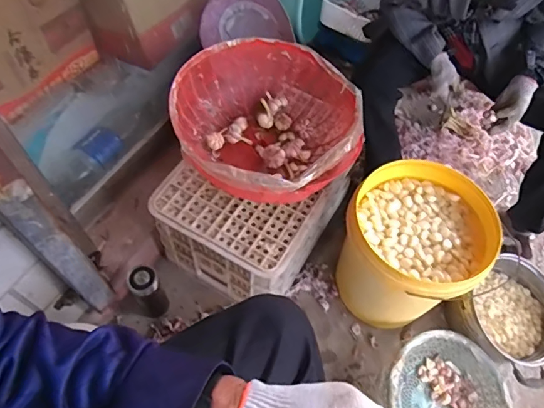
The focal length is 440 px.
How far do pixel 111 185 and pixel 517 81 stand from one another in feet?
4.06

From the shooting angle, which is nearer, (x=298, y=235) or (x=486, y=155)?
(x=298, y=235)

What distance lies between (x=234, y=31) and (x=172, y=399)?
1.35 m

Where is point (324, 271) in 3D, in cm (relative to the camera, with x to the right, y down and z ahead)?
(16.9, 21.4, 138.2)

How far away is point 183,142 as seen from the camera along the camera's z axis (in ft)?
3.23

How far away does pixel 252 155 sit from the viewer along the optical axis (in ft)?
3.99

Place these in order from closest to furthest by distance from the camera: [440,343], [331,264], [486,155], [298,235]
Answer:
[298,235] → [440,343] → [331,264] → [486,155]

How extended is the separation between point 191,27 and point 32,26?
47.1cm

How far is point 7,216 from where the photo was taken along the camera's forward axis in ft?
2.39

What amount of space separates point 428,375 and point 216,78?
1.04m

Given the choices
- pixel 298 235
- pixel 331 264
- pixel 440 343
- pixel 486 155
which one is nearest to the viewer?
pixel 298 235

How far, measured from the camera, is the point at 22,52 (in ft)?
4.02

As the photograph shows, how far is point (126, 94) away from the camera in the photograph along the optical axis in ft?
4.63

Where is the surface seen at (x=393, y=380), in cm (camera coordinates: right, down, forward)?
(30.6, 44.0, 108.4)

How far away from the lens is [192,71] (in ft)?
3.77

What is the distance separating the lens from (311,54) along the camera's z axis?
1.20 meters

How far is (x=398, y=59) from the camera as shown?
4.314 feet

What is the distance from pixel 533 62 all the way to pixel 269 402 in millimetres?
1297

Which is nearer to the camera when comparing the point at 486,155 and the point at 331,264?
the point at 331,264

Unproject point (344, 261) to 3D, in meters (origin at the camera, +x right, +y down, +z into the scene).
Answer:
(0.207, 0.162, 1.234)

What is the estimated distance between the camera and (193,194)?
114.4 cm

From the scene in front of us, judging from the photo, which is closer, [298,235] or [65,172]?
[298,235]
